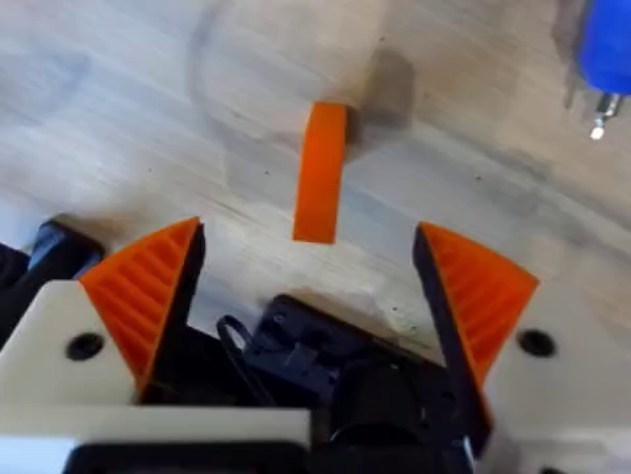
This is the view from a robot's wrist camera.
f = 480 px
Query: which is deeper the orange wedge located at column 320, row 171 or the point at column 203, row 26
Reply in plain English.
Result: Of the orange wedge located at column 320, row 171 and the point at column 203, row 26, the more remote from the camera is the point at column 203, row 26.
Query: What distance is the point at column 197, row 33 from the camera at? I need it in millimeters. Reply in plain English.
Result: Seen from the camera, the point at column 197, row 33 lies at a depth of 259 mm.
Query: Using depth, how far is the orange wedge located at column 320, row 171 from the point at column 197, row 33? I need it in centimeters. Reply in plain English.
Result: The 3D distance between the orange wedge located at column 320, row 171 and the point at column 197, row 33 comes to 11.0 cm.
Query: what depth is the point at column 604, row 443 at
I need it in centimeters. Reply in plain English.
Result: The point at column 604, row 443 appears at a camera distance of 12.9 cm.
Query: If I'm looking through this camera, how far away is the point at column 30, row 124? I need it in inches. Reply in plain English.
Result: Along the camera's viewing axis, the point at column 30, row 124 is 11.6 in out.
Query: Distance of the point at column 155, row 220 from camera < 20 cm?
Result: no
